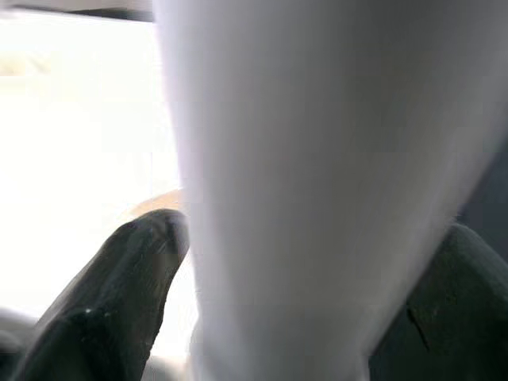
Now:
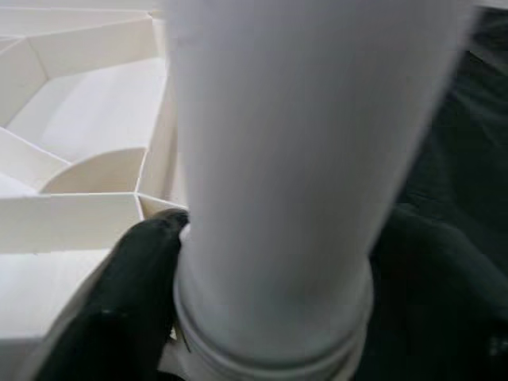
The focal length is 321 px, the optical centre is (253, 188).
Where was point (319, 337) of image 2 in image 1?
out of view
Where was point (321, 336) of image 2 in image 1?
out of view
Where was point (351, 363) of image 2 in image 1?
out of view
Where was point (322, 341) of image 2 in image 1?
out of view
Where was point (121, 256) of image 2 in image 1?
on the gripper
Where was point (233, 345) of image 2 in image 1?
out of view
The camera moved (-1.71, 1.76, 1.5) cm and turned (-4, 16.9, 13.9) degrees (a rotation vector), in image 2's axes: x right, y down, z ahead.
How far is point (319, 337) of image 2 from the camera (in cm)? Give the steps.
Same point in image 1: out of view, so can't triangulate
Depth by eye ~ 5.9 cm
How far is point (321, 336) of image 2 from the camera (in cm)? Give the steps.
Same point in image 1: out of view, so can't triangulate
Depth by eye ~ 6.0 cm
